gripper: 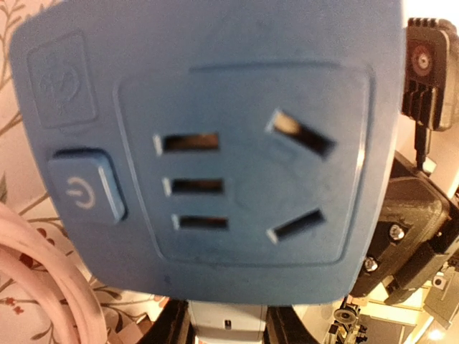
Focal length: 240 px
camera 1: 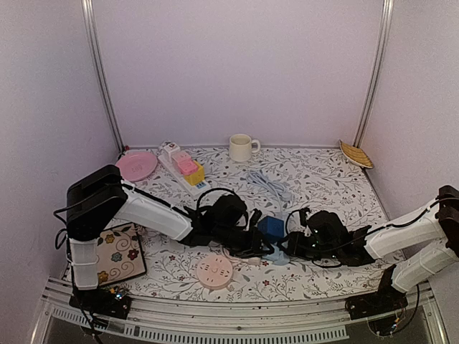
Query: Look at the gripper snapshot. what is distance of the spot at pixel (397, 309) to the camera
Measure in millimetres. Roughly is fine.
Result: 2538 millimeters
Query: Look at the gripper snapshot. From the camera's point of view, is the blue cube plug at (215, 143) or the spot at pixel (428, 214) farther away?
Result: The spot at pixel (428, 214)
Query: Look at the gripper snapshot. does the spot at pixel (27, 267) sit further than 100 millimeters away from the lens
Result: Nope
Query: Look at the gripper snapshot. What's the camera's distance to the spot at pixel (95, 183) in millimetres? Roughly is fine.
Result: 41 millimeters
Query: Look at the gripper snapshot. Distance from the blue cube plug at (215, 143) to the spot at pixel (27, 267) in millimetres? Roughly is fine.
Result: 80 millimeters
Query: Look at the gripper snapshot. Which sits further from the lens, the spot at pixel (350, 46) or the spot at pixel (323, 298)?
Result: The spot at pixel (323, 298)
